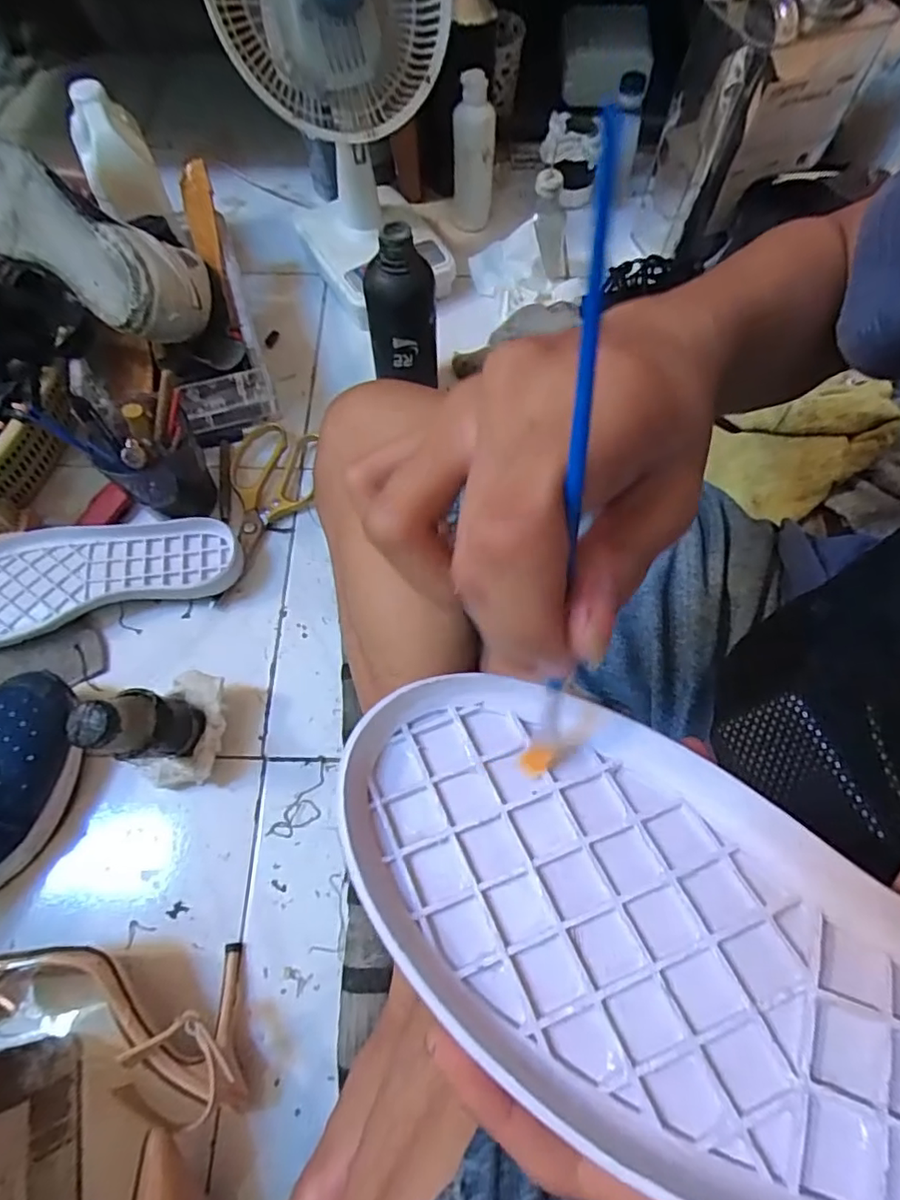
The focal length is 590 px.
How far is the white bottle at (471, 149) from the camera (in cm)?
69.5
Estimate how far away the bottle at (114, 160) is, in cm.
60.0
